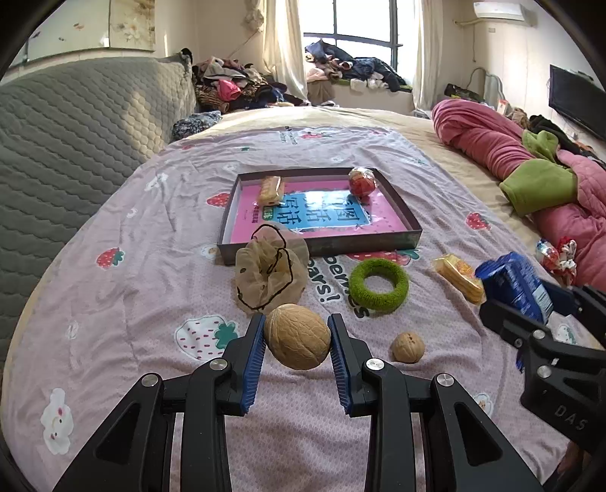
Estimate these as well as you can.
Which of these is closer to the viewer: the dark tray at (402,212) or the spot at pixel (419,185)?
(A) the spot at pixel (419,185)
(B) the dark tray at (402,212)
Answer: B
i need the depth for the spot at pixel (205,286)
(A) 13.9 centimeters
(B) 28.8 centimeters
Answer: B
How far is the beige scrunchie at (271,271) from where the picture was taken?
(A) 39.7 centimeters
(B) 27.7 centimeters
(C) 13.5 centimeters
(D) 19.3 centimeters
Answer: B
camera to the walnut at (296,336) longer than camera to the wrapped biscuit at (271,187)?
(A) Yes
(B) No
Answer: B
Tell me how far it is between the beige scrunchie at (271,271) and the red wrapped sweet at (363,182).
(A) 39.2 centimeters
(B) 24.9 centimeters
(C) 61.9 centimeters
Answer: B
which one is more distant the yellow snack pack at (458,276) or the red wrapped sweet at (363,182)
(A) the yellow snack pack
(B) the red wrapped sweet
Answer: B
